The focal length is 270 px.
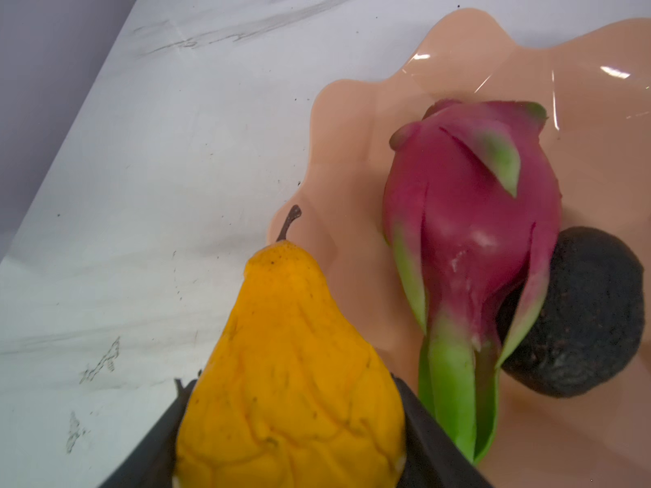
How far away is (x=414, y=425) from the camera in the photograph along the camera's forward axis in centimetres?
7.8

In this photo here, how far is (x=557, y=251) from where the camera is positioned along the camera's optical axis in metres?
0.158

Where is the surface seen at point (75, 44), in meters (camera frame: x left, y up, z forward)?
(0.322, 0.240, 0.318)

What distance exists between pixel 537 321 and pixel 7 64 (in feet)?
1.683

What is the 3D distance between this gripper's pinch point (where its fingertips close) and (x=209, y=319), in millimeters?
153

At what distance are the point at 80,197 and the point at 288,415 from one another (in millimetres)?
336

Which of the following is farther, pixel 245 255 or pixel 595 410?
pixel 245 255

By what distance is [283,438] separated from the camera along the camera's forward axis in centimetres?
6.5

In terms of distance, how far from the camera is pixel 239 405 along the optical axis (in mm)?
67

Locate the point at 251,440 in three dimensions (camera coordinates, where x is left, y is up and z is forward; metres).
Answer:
(0.017, -0.043, 0.063)

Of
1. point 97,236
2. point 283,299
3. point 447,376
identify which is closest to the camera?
point 283,299

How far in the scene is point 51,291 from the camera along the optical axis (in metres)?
0.244

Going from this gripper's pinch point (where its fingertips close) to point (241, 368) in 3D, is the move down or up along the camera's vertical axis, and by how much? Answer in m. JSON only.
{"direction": "up", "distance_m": 0.018}

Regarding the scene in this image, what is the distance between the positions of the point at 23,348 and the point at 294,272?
32.2 cm

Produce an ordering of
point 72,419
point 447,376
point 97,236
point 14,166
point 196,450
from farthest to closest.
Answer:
point 14,166, point 97,236, point 72,419, point 447,376, point 196,450

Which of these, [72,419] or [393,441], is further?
[72,419]

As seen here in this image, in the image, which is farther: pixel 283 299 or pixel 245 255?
pixel 245 255

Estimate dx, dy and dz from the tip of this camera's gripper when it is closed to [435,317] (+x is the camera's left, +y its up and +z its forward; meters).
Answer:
(-0.064, 0.016, 0.048)

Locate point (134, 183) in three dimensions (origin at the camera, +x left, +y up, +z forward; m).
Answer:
(0.199, 0.059, 0.265)

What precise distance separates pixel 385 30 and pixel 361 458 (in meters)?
0.320

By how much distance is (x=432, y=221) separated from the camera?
0.137 metres

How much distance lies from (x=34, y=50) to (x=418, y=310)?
18.59 inches

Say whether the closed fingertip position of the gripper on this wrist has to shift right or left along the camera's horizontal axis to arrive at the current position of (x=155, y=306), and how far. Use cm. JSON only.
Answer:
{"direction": "left", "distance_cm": 14.0}

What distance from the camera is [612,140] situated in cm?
18.6

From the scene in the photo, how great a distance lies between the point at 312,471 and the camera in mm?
64

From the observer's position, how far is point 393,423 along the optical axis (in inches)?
2.97

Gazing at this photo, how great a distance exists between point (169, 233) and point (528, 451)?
0.282 m
